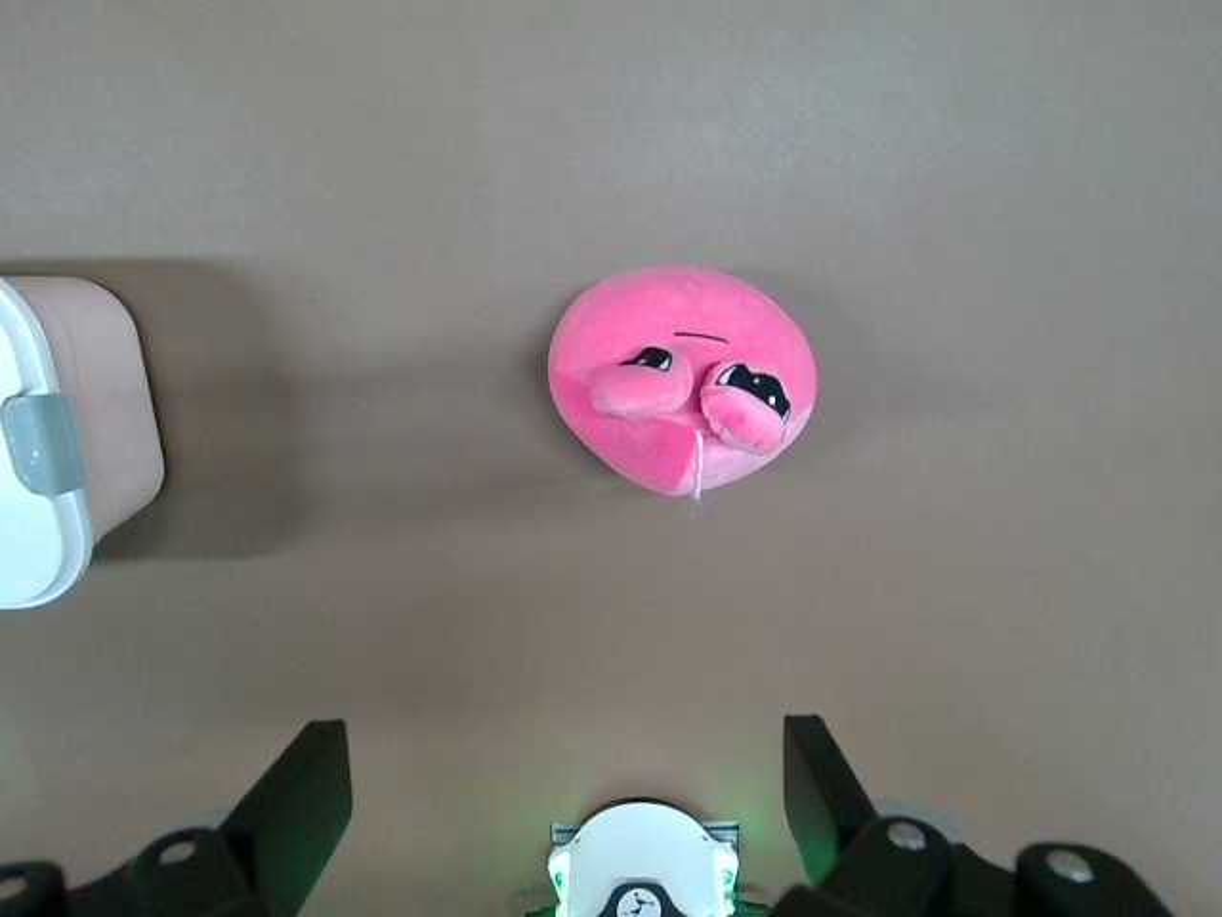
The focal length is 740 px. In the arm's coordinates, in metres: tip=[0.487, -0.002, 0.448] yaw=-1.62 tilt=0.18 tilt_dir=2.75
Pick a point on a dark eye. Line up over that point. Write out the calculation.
Dark eye: pixel (766, 386)
Spot straight below the gripper: (629, 377)
Error right in the picture ≈ 0.085 m
Error up in the picture ≈ 0.021 m
Picture right, in the arm's axes = (cos(yaw), sin(yaw)) = (cos(-1.62), sin(-1.62)) = (-0.049, -0.999)
Picture up, in the arm's axes = (-sin(yaw), cos(yaw)) = (0.999, -0.049)
Move = error right × picture right + error up × picture up = 0.085 × (-0.049, -0.999) + 0.021 × (0.999, -0.049) = (0.017, -0.086) m
Goal = tip + move = (0.487, -0.002) + (0.017, -0.086) = (0.504, -0.088) m
Length of the move = √(0.017² + (-0.086)²) = 0.088 m
Lined up before the move (within 0.02 m)? 0.088 ≥ 0.02, so no
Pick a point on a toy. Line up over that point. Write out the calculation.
Toy: pixel (680, 373)
Spot straight below the gripper: (629, 377)
Error right in the picture ≈ 0.034 m
Error up in the picture ≈ 0.032 m
Picture right, in the arm's axes = (cos(yaw), sin(yaw)) = (cos(-1.62), sin(-1.62)) = (-0.049, -0.999)
Picture up, in the arm's axes = (-sin(yaw), cos(yaw)) = (0.999, -0.049)
Move = error right × picture right + error up × picture up = 0.034 × (-0.049, -0.999) + 0.032 × (0.999, -0.049) = (0.030, -0.036) m
Goal = tip + move = (0.487, -0.002) + (0.030, -0.036) = (0.517, -0.038) m
Length of the move = √(0.030² + (-0.036)²) = 0.047 m
Lined up before the move (within 0.02 m)? 0.047 ≥ 0.02, so no
